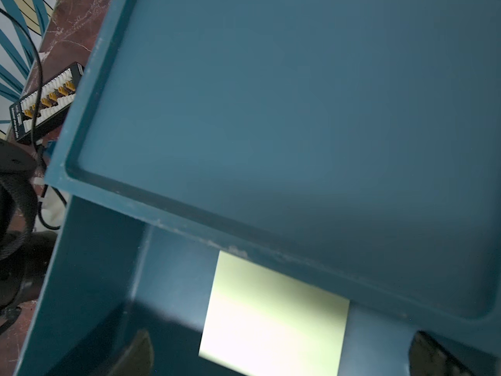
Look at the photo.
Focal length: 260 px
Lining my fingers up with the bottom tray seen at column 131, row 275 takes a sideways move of 99 mm to the left.
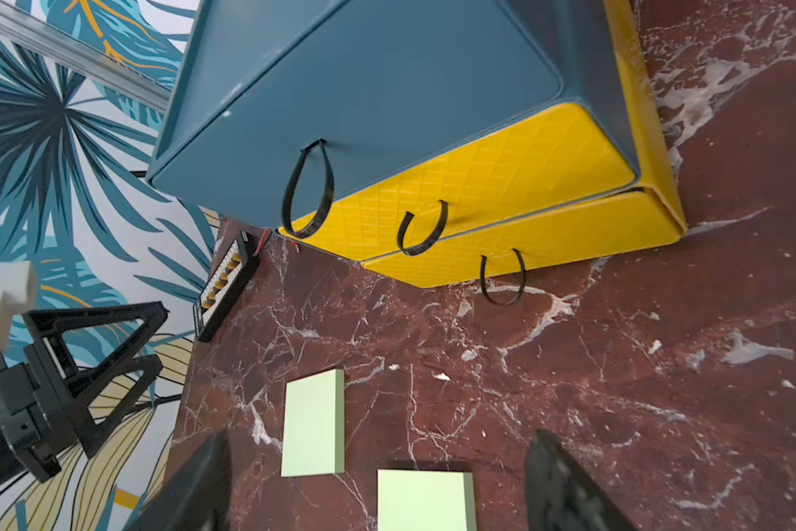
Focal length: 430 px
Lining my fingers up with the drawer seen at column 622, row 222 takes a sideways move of 125 mm to the right.
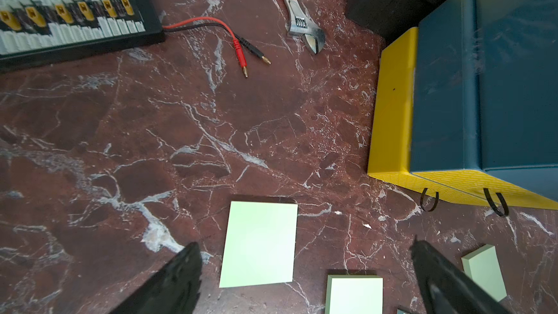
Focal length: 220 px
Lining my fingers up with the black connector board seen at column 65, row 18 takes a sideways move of 224 mm to the left.
